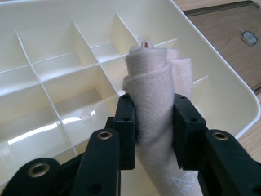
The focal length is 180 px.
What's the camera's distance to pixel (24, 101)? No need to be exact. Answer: 6 inches
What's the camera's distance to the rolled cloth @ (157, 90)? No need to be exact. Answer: 3 inches
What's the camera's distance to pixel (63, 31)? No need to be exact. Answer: 8 inches
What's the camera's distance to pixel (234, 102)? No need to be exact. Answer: 8 inches
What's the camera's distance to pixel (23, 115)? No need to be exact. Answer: 7 inches
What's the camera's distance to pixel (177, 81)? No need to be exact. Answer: 4 inches
